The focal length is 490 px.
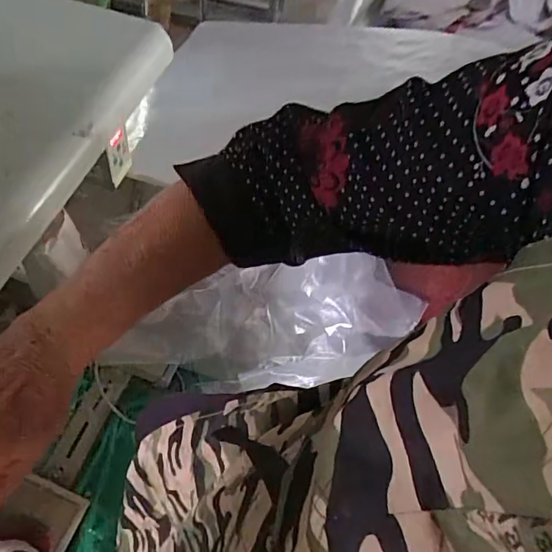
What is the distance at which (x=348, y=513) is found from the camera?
0.231m

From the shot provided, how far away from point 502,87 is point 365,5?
1.046 m

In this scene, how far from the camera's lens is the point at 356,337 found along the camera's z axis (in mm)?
890

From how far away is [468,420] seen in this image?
19.6 centimetres

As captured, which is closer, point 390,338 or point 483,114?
point 483,114

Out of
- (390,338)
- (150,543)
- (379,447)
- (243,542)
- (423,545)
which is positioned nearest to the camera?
(423,545)

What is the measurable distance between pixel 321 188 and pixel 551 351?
16.6 cm

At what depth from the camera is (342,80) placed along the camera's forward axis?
0.908 m

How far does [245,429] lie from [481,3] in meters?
1.057

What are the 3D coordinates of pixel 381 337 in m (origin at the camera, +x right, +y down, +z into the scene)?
(0.181, 0.116, 0.884)

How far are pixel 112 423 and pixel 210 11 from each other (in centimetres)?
160.0

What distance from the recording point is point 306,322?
1.003 metres

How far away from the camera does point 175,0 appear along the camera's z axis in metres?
1.843

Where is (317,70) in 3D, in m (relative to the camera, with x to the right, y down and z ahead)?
(0.061, -0.334, 0.900)

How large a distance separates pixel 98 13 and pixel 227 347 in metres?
0.683

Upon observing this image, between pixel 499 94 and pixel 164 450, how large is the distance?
0.510 meters

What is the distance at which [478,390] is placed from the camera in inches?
7.77

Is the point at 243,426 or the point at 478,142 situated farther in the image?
the point at 243,426

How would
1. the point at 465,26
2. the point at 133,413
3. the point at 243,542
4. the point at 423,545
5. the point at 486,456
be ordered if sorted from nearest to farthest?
the point at 486,456, the point at 423,545, the point at 243,542, the point at 133,413, the point at 465,26

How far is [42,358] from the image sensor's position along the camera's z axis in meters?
0.273

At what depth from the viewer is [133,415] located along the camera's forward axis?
0.981 metres

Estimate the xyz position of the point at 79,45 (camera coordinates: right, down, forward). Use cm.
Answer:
(-23.4, -26.4, 59.5)

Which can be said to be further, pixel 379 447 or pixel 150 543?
pixel 150 543
